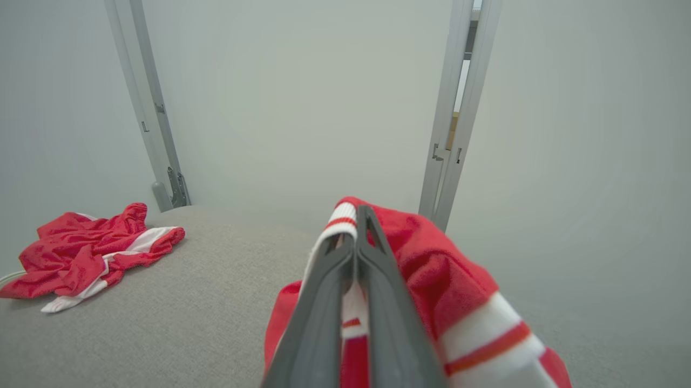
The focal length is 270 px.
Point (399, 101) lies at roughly 0.593 meters from the camera.
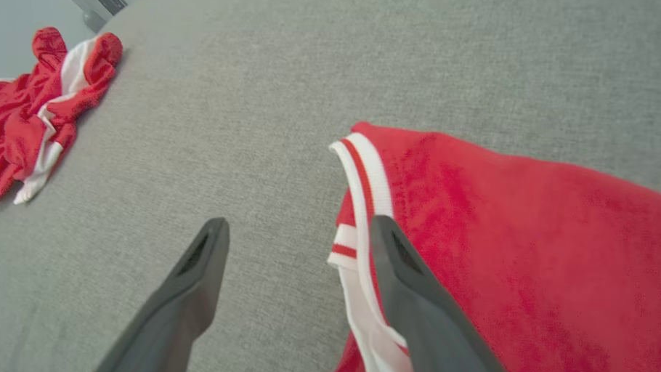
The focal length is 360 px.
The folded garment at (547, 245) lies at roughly 0.124 meters from the camera.
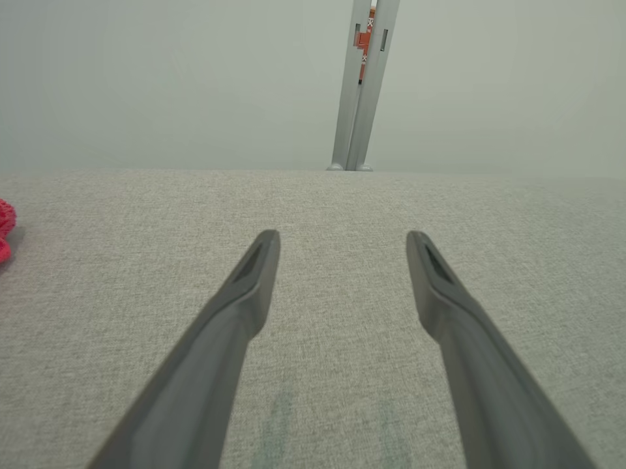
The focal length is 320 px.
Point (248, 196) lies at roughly 0.291 meters from the camera.
